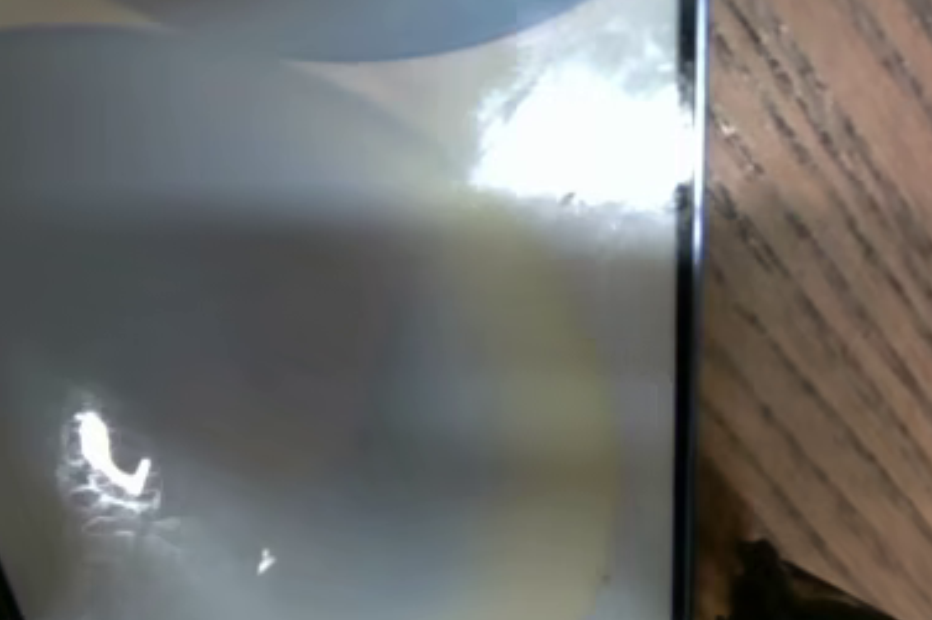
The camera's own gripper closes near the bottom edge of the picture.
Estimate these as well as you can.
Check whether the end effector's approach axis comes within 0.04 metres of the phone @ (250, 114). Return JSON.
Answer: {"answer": false}
